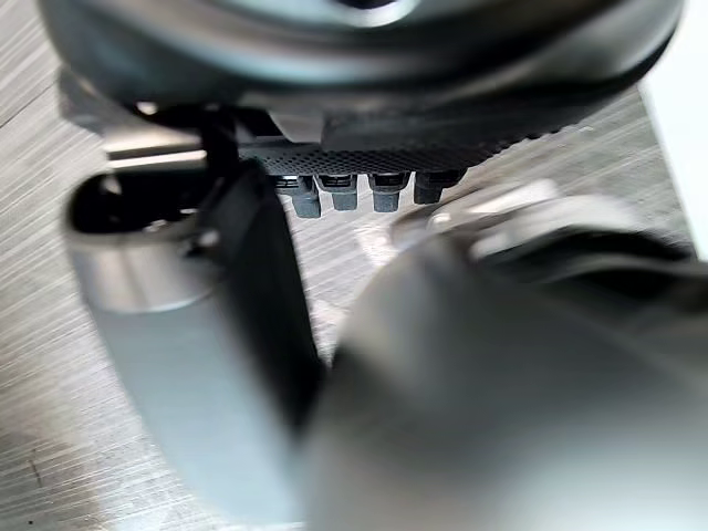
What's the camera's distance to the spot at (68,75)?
0.039 m
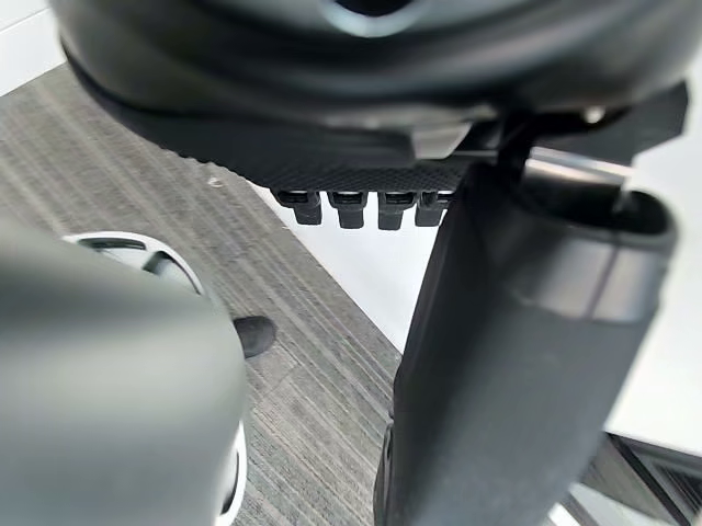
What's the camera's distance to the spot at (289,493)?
0.546 m
